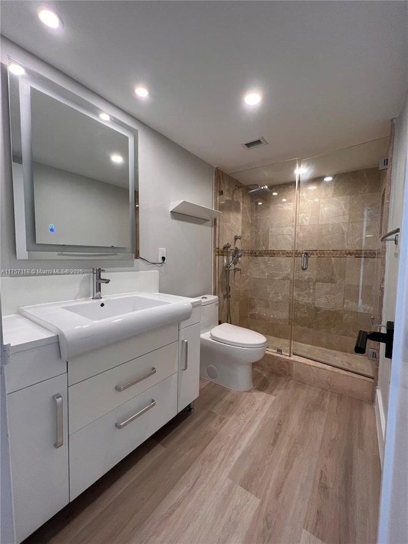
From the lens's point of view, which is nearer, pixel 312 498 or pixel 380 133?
pixel 312 498

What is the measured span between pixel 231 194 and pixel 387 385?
7.37 feet

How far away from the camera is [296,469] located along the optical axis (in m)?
1.23

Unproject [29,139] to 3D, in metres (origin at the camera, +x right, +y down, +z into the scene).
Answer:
(-0.90, -0.68, 1.16)

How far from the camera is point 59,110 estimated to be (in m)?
1.26

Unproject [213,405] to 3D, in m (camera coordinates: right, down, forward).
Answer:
(0.07, 1.03, 1.73)

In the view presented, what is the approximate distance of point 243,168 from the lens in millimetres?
2535

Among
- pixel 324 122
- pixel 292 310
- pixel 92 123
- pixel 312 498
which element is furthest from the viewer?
pixel 292 310

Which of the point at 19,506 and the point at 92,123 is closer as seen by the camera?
the point at 19,506

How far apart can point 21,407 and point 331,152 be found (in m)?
2.78

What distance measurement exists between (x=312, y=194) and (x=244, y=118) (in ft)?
4.46

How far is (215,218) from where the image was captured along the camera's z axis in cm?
251

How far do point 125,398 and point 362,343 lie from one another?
41.2 inches

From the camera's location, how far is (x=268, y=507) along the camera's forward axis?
1042 mm

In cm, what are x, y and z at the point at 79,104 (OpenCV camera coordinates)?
(-74, -99, 134)

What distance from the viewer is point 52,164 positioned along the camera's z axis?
1252 millimetres

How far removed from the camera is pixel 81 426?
0.94 meters

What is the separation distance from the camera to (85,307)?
1276 mm

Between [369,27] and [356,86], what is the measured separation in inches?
14.6

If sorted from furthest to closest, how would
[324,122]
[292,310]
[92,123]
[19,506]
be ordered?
[292,310] → [324,122] → [92,123] → [19,506]

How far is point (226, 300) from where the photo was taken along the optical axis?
2.68 m

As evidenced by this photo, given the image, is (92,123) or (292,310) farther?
(292,310)

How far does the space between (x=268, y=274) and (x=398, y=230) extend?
182 centimetres
